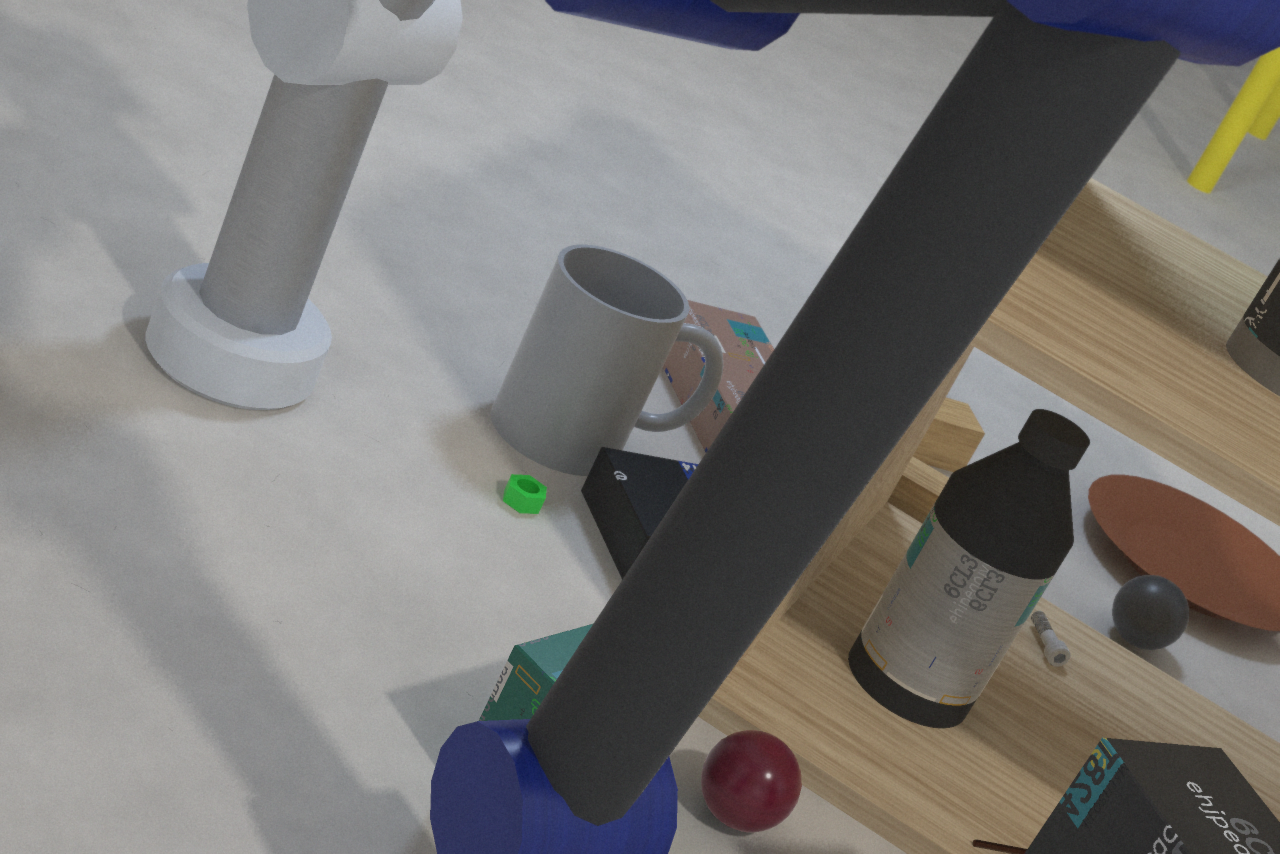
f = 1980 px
Query: Who's closer to the camera, the ball @ (751, 781) or the mug @ (597, 360)?
Result: ball
Query: Need depth of the nut @ (524, 494) from the camera. In centimetres, please.
Result: 98.4
Query: So how far away from us is the bottle @ (972, 576) in this picture? In centimetres, please.
Result: 91.0
Query: between pixel (47, 466) and pixel (1088, 748) which is further from camera
Result: pixel (1088, 748)
Query: delta depth pixel (1150, 636) vs pixel (142, 524)? In centimetres, please.
Result: 26.0
Query: Tell me the distance from the camera to pixel (525, 428). In centimetres, please.
Result: 103.3
Query: What's the z-distance of pixel (771, 505) from the camera? In centimetres, please.
Result: 55.3
